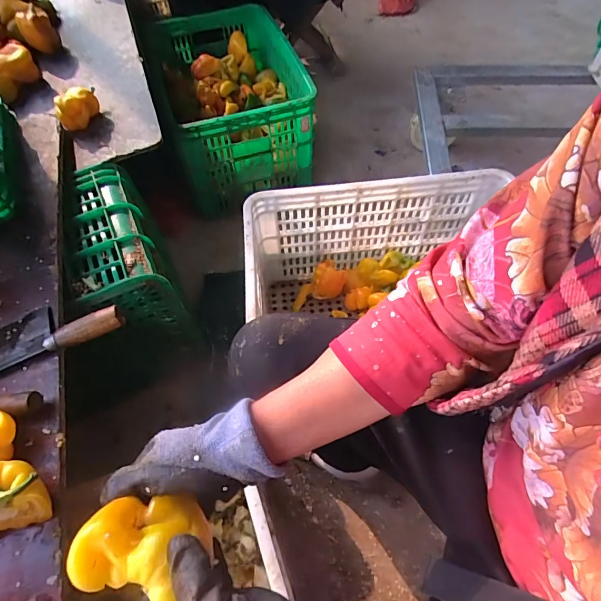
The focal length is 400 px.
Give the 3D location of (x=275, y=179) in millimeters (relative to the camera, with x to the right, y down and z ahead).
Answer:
(-70, -338, 1143)

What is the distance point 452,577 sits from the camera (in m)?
0.367

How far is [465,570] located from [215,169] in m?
1.001

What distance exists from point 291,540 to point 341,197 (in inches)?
25.92

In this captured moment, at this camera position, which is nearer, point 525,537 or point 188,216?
point 525,537

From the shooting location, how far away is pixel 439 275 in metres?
0.322

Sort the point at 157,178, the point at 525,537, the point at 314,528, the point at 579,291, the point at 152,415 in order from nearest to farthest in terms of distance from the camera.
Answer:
the point at 579,291 < the point at 525,537 < the point at 314,528 < the point at 152,415 < the point at 157,178

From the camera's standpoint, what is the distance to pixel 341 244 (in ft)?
3.139

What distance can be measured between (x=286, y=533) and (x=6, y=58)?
1.073 m

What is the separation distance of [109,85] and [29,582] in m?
0.860

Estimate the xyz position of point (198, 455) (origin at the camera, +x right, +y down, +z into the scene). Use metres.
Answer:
(-0.078, 0.118, 0.303)

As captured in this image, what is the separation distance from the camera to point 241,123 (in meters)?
0.946

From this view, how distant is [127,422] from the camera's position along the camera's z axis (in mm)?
820

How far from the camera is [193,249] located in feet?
3.438

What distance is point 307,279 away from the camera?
103.4cm

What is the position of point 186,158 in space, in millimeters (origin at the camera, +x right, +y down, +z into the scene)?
(-287, -356, 1020)

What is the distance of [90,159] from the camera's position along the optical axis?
765 millimetres

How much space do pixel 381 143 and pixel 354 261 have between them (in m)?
0.625

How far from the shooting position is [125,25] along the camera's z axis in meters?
0.899

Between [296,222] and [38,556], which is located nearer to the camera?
[38,556]

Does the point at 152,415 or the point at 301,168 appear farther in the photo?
the point at 301,168

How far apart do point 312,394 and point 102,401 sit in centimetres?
64.2

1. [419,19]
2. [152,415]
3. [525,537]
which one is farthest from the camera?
[419,19]
